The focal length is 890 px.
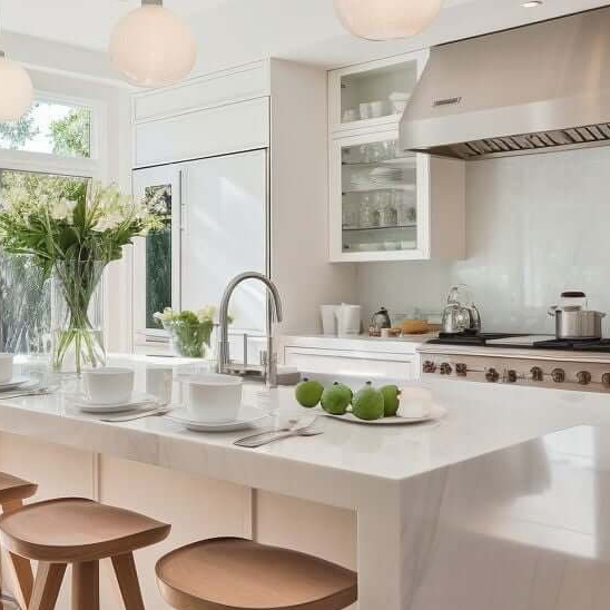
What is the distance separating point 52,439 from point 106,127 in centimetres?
450

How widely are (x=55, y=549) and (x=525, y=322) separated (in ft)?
11.7

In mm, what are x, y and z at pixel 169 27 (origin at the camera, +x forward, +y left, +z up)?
(2628, 396, 799)

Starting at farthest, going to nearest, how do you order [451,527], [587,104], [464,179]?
[464,179] > [587,104] > [451,527]

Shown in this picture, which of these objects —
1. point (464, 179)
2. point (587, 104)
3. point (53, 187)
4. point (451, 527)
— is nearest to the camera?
point (451, 527)

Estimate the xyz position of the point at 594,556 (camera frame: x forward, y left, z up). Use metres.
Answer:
(2.00, -0.64, -0.56)

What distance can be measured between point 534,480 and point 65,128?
16.4ft

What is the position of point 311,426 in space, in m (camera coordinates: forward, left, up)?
(1.86, -0.01, -0.26)

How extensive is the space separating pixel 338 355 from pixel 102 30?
2433mm

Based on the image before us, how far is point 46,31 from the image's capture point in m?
5.37

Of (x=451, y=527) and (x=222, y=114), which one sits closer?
(x=451, y=527)

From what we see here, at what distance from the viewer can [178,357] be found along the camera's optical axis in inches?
124

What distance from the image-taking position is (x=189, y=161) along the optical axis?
5506 millimetres

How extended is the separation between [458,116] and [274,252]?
1.23 meters

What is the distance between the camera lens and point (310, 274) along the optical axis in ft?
17.3

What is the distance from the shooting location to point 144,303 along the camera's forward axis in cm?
581

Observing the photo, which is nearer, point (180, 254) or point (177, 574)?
point (177, 574)

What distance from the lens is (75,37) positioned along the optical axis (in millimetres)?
5496

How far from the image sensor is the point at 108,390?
207cm

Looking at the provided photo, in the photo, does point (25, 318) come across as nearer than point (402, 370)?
No

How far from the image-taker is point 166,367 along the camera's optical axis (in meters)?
2.91

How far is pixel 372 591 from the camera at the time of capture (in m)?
1.43

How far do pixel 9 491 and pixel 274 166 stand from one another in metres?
3.10
